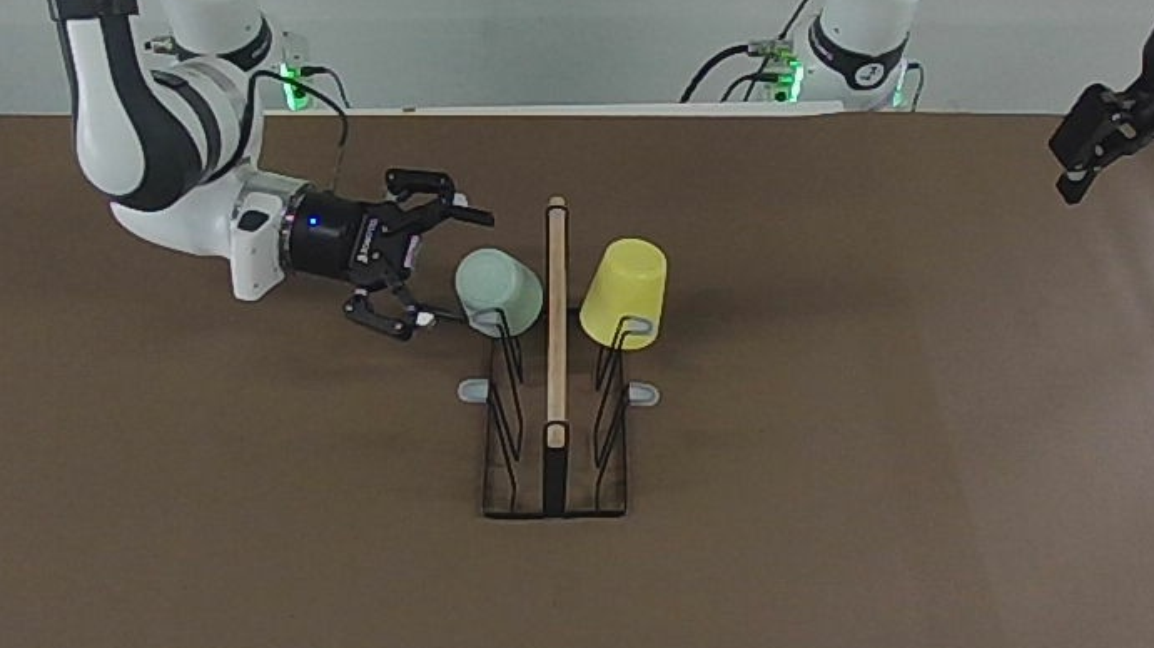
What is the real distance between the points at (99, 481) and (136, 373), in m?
0.119
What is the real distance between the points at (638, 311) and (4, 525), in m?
0.607
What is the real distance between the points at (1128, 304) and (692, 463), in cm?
52.0
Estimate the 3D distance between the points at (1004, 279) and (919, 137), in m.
0.220
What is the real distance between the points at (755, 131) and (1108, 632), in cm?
65.4
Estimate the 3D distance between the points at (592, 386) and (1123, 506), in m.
0.511
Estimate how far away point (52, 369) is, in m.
1.024
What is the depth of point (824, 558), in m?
0.927
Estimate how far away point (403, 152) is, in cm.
120.9
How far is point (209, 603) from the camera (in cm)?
89.0
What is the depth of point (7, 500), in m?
0.943
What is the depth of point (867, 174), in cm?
119.8
